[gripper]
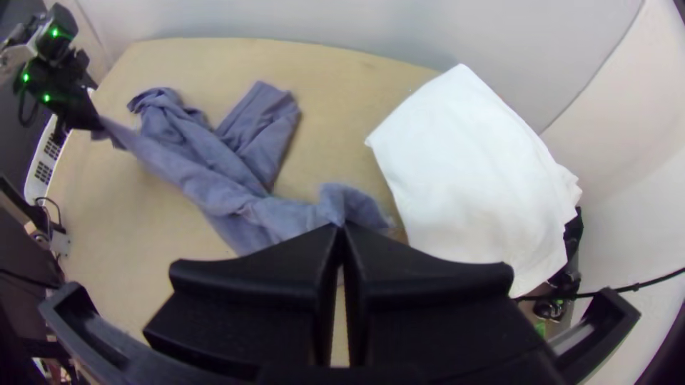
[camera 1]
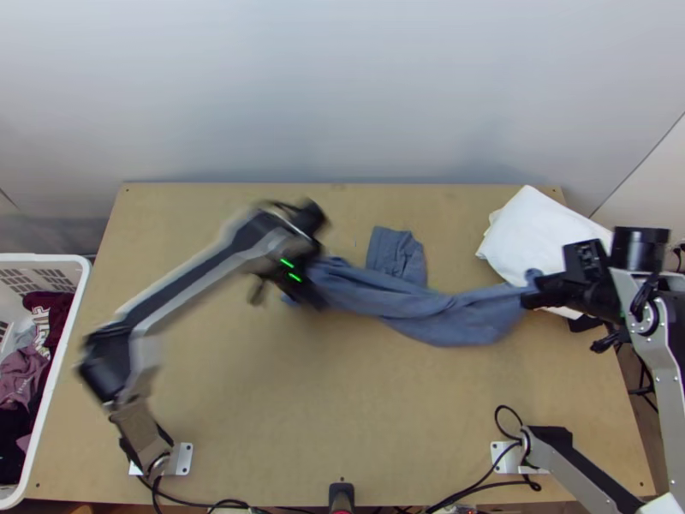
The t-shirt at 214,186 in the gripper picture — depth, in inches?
12.4 inches.
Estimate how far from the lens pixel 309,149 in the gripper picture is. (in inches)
15.4 inches.
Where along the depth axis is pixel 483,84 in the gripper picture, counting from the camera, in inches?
12.2 inches.
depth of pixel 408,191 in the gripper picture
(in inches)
11.3 inches.
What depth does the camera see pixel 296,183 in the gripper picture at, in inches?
14.4 inches.
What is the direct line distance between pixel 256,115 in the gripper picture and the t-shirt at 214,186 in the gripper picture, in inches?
5.8 inches.
